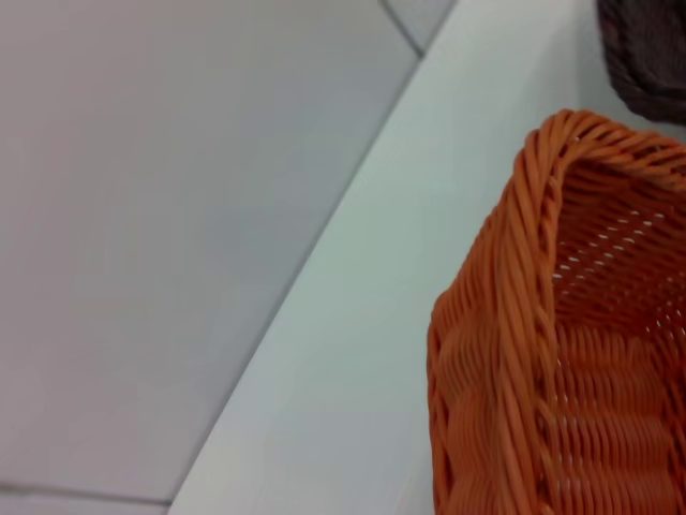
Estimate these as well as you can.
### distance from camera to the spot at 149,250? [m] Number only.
0.480

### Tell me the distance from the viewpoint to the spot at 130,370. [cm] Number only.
50.0

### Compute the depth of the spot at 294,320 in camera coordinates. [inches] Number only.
21.5

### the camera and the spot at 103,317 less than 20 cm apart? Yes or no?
No.

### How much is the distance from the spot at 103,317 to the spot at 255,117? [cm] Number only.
18.1

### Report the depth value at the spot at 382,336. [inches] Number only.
19.3

